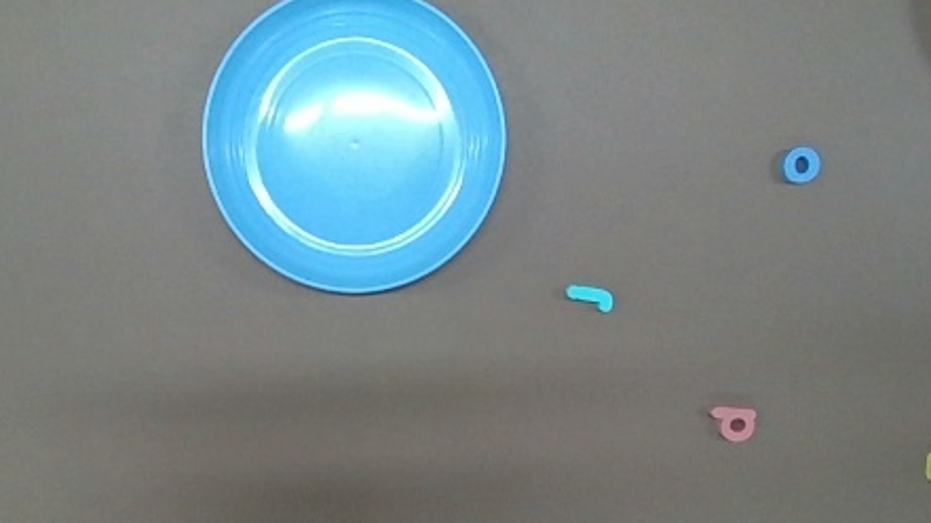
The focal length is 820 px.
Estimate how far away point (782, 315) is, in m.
0.579
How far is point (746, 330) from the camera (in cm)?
58.0
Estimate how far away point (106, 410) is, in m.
0.578
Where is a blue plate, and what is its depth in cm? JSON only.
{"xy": [351, 112], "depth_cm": 54.9}
